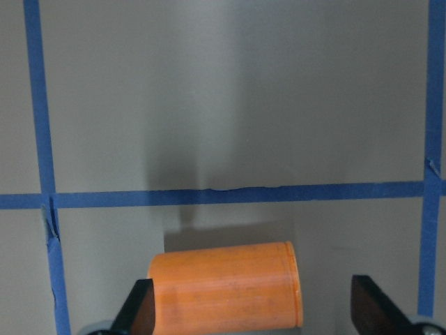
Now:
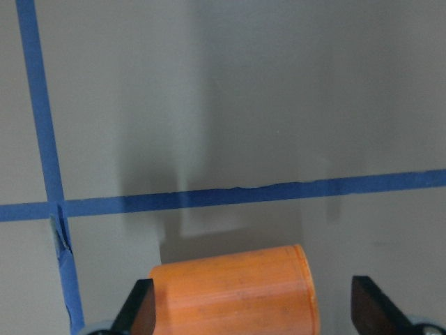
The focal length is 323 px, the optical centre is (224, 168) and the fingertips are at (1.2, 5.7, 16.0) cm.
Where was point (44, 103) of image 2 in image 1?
[44, 106]
